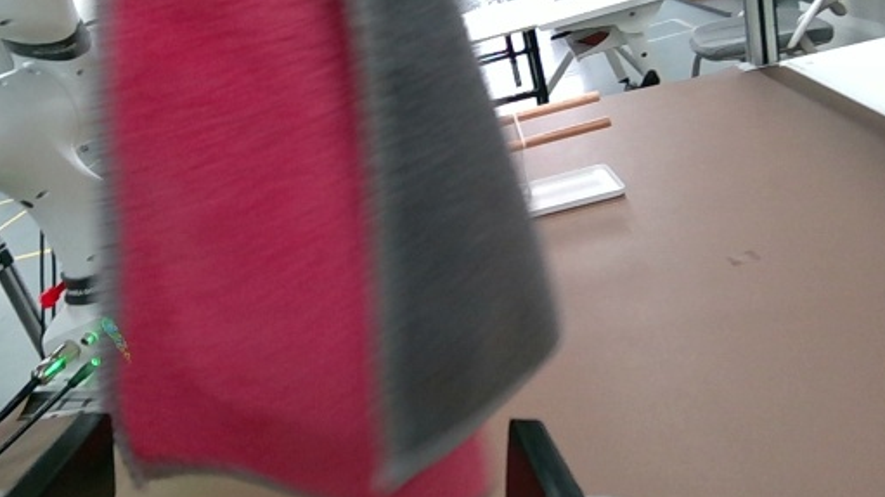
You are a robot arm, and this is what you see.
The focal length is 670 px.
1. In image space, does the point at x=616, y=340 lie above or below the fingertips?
In the photo, the point at x=616, y=340 is above the fingertips.
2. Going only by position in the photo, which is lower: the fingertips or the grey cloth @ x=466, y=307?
The fingertips are lower in the photo.
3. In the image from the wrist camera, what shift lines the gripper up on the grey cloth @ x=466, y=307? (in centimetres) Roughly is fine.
Jog 3 cm to the right and 4 cm up.
